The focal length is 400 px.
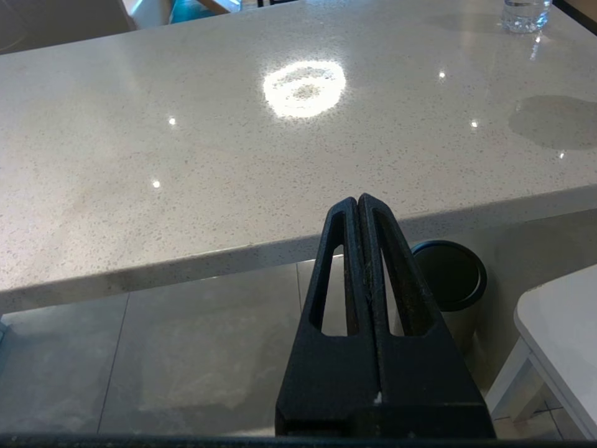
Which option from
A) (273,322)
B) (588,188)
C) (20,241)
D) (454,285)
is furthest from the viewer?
(273,322)

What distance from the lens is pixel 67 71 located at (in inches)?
28.58

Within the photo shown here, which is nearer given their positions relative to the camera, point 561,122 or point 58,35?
point 561,122

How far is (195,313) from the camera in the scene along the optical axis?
133.3 centimetres

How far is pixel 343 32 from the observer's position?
661 mm

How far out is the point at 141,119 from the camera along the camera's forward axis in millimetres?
576

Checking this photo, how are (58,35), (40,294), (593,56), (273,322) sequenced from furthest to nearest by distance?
(58,35)
(273,322)
(593,56)
(40,294)

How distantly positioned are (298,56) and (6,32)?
219.6 cm

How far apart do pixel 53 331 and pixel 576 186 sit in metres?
1.538

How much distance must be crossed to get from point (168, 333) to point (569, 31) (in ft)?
4.175

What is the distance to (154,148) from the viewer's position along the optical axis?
1.711 feet

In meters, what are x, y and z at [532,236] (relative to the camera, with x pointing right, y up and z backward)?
(0.438, -0.023, -0.710)

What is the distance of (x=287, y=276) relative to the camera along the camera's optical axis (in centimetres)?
136.6

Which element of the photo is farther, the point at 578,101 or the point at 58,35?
the point at 58,35

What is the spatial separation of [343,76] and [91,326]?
48.49 inches

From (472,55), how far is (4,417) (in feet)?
4.964

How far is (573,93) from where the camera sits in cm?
45.8

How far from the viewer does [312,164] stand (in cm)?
45.1

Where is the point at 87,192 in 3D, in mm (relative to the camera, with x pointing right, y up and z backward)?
(-247, 37, -485)

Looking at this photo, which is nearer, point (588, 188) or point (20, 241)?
point (588, 188)

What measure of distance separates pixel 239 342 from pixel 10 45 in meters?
2.036

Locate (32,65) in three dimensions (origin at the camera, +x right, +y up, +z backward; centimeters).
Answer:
(-49.0, 29.2, -76.6)

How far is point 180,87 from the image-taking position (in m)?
0.619
